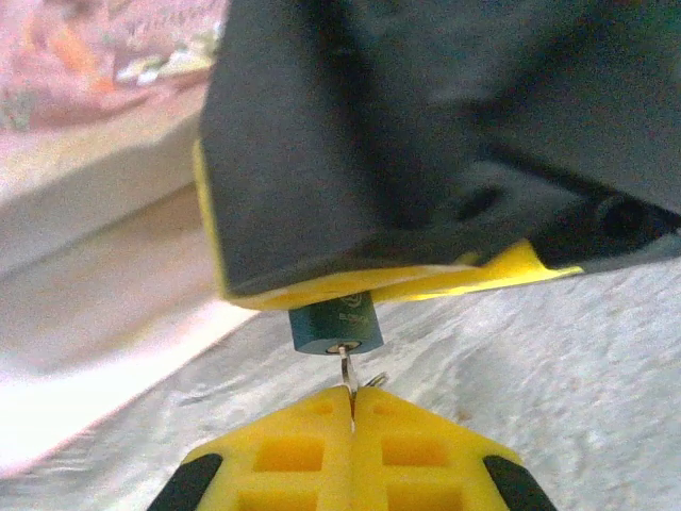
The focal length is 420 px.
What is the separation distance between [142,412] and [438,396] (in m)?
0.099

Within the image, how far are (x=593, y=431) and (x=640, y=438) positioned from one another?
13mm

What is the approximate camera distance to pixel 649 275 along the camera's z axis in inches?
5.98

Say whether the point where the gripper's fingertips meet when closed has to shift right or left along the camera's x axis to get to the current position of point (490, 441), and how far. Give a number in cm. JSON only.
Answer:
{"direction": "right", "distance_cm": 2.3}

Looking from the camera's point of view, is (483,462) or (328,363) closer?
(483,462)

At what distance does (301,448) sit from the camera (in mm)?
73

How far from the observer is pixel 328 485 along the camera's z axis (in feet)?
0.186

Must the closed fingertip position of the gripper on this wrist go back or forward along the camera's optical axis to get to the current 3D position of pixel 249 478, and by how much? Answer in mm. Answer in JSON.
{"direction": "back", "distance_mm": 34}

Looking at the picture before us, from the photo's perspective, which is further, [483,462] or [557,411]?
[557,411]

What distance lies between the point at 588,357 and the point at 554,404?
21 mm

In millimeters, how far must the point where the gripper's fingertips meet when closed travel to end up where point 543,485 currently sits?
67

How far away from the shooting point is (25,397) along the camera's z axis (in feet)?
0.476

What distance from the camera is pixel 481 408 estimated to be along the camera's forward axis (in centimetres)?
13.0

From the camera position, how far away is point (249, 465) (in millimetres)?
62

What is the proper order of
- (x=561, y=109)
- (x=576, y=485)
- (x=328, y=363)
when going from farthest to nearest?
(x=328, y=363), (x=576, y=485), (x=561, y=109)

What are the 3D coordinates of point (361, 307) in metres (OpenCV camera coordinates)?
(0.005, 0.011, 0.089)

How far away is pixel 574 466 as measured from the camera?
0.118 m

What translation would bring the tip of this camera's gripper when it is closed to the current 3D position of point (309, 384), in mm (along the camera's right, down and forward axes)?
(-12, 9, 47)

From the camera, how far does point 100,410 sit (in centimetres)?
14.1

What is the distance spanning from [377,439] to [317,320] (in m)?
0.026

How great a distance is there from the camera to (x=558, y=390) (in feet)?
0.430

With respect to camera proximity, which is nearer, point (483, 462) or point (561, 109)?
point (561, 109)

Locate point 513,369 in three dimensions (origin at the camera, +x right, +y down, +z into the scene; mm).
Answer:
(58, 37, 136)

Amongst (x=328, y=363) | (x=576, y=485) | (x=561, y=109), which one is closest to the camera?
(x=561, y=109)

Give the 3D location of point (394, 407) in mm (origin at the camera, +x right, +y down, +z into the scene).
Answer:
(11, 29, 80)
